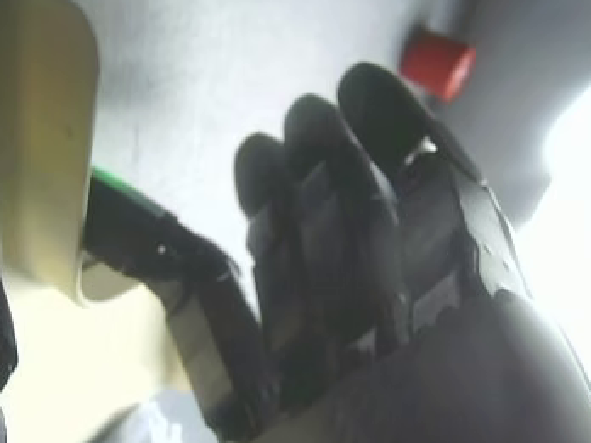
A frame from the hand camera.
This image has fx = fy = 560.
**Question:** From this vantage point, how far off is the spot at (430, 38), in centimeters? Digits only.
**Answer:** 32.0

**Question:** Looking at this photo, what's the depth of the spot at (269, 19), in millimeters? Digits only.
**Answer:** 203

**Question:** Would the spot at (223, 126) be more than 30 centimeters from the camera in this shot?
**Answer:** Nope.

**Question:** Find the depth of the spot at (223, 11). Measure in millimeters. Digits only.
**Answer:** 181

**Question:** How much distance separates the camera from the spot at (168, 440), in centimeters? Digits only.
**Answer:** 25.7

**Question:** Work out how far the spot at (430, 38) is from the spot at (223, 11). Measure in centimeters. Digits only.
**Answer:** 17.2

